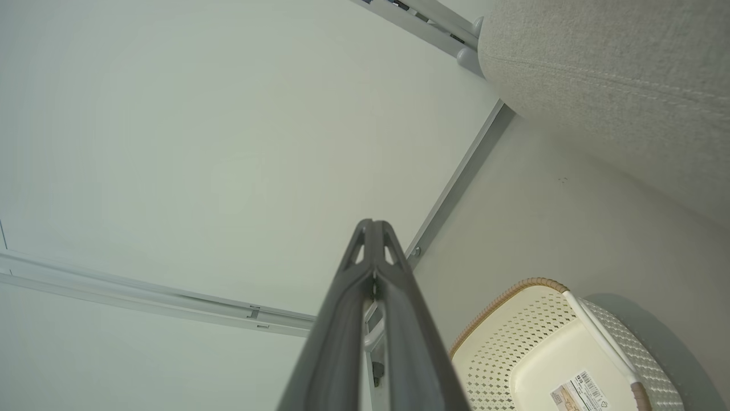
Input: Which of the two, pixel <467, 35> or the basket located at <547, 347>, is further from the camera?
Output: pixel <467, 35>
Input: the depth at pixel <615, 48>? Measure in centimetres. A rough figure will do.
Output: 18 centimetres
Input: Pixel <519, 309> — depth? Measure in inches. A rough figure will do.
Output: 16 inches
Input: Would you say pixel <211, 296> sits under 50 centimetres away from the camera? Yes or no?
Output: no
